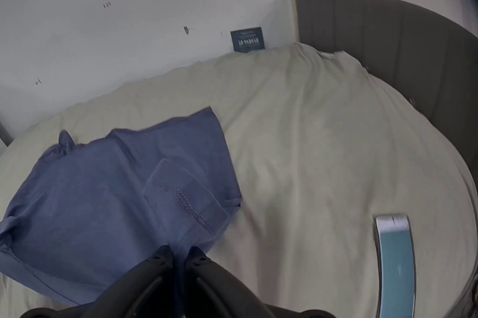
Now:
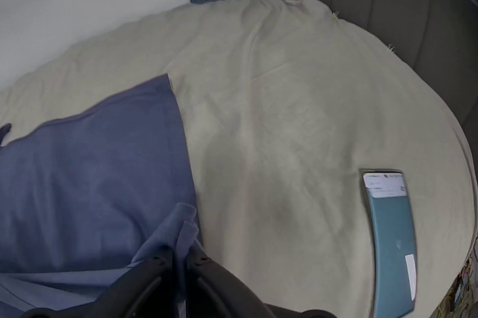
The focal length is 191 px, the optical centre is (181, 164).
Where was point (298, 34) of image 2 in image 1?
[334, 95]
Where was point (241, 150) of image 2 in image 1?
[292, 202]
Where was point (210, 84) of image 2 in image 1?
[267, 146]
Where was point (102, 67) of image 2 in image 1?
[167, 115]
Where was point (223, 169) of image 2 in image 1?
[280, 216]
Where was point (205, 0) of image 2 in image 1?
[247, 48]
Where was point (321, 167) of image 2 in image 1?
[346, 214]
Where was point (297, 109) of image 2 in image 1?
[332, 169]
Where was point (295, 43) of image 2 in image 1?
[332, 105]
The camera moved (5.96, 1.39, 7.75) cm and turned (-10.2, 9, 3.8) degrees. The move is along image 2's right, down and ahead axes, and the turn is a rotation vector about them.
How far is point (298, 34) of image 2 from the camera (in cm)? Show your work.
Match in image 1: (334, 95)
Lens distortion: too large to triangulate
Depth by eye ≈ 28.4 cm
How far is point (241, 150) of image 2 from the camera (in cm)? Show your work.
Match in image 1: (292, 202)
Lens distortion: too large to triangulate
Depth by eye ≈ 19.0 cm
